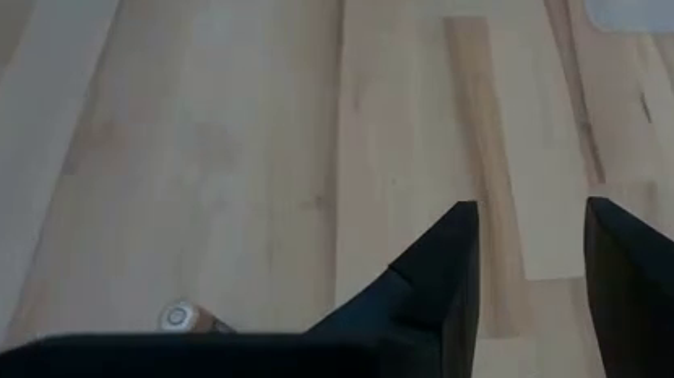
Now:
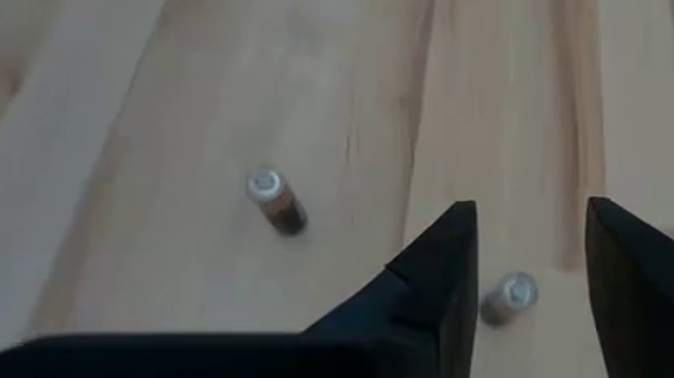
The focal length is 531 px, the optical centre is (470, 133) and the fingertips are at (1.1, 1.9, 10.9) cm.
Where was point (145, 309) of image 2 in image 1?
out of view
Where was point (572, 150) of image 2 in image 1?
[485, 220]
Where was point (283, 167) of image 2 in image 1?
[203, 288]
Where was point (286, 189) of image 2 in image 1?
[203, 316]
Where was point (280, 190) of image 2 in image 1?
[193, 322]
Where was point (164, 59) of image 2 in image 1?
[73, 201]
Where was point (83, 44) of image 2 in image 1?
out of view
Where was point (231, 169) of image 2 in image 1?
[150, 300]
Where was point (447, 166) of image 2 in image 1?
[366, 254]
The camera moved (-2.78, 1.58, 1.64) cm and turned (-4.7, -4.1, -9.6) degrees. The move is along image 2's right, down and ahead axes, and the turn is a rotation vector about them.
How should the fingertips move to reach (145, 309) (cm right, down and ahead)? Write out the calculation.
Match in image 1: out of view, so can't triangulate
Estimated depth ~ 20.8 cm
Right of the camera ~ -12.9 cm
Down from the camera ~ 7.0 cm
From the fingertips = (right, down, depth) - fingertips = (-12.9, 7.0, 20.8) - (1.1, 1.9, 10.9) = (-14.0, 5.1, 9.9) cm
If I closed now, would that point be between the fingertips? no
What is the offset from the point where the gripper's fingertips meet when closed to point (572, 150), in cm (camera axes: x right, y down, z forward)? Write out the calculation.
Match in image 1: (485, 220)
Lens distortion: small
Without the rotation = (485, 220) rotated by (4.7, 4.1, 9.6) degrees = (512, 181)
Disparity in x = 512 - 572 = -60 px
Pixels from centre = 512 - 470 = 42 px
Depth = (focal length * move right - pixels from centre * move ahead) / disparity = (531 * (-2.78) - 42 * 1.64) / (-60) = (-1476.18 - 68.88) / (-60) = -1545.06 / (-60) = 25.8 cm
Right of the camera = (x - centre x) * depth / focal length = (572 - 470) * 25.8 / 531 = 5.0 cm
Down from the camera = (y - centre y) * depth / focal length = (150 - 133) * 25.8 / 531 = 0.8 cm
From the fingertips = (right, down, depth) - fingertips = (5.0, 0.8, 25.8) - (1.1, 1.9, 10.9) = (3.9, -1.1, 14.9) cm
If I closed now, would that point be between the fingertips? no
